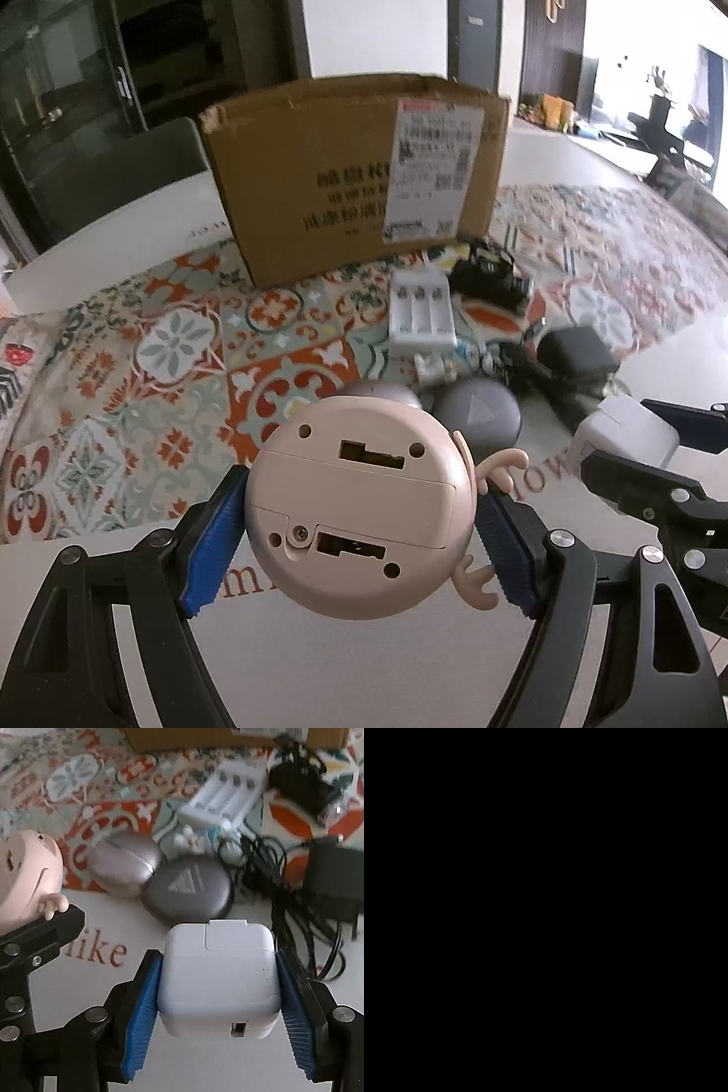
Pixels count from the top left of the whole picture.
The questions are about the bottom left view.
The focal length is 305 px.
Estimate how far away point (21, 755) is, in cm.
40.1
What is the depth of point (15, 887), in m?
0.117
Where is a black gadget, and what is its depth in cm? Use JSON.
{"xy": [301, 782], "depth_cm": 22.9}
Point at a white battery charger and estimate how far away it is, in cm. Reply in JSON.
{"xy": [222, 796], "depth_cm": 25.2}
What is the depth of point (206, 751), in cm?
30.2
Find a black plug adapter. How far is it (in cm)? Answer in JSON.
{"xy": [345, 875], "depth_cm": 17.4}
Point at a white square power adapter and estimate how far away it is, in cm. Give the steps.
Location: (219, 978)
Edge pixels: (160, 979), (278, 979)
Size in pixels = 278 - 160 = 118 px
True size ≈ 4.1 cm
Distance = focal length · true size / size in pixels = 305 · 4.1 / 118 = 10.6 cm
